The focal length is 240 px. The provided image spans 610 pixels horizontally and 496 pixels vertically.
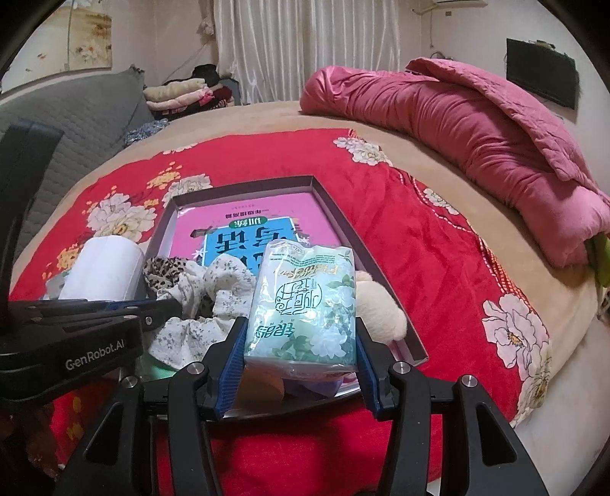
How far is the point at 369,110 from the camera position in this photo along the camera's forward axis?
76.5cm

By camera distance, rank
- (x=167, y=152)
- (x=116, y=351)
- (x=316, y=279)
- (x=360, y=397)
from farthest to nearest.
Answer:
(x=167, y=152)
(x=360, y=397)
(x=316, y=279)
(x=116, y=351)

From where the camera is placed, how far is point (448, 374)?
0.156 m

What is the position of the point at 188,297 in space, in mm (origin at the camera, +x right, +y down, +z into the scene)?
(-84, 27, 161)

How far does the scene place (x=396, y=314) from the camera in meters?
0.161

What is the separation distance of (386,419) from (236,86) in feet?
9.385

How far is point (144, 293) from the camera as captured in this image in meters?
0.199

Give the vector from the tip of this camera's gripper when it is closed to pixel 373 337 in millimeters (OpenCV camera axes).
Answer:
(51, 17, 27)

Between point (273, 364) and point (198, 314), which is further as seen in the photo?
point (198, 314)

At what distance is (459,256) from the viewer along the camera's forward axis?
0.255 meters

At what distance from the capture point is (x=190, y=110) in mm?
1443

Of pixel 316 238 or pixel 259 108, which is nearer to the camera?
pixel 316 238

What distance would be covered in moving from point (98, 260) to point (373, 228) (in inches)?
12.42

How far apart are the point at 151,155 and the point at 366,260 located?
803 millimetres

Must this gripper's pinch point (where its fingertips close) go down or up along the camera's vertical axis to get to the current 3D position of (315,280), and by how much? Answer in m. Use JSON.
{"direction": "up", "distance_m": 0.027}

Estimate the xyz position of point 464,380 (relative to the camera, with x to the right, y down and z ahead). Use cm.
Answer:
(6.0, 4.4, 6.3)

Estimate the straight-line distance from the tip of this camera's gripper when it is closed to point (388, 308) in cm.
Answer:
7.0

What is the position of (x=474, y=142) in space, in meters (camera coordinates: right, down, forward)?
(0.410, -0.282, 0.392)

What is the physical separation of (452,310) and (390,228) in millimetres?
133

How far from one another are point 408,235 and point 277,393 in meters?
0.243

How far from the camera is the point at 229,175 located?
449 millimetres

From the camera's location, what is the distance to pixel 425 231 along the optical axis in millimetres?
290

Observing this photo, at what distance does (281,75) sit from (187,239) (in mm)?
2772

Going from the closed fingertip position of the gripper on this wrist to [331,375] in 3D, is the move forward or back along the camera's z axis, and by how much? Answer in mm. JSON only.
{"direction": "back", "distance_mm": 28}

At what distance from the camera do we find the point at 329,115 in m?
0.930

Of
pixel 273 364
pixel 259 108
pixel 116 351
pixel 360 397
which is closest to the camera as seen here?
pixel 116 351

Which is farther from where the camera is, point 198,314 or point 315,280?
point 198,314
